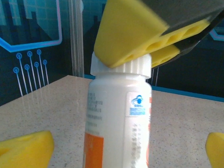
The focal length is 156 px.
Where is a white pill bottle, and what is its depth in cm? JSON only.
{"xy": [119, 124], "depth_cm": 9.0}
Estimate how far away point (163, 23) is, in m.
0.072
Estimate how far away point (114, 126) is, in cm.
9.0
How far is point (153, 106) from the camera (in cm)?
47.6
